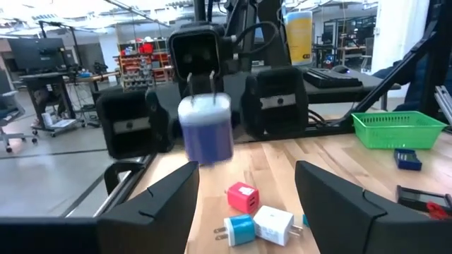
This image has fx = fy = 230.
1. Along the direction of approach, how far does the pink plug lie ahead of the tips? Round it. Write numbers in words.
Nineteen centimetres
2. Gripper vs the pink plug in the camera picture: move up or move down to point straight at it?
Down
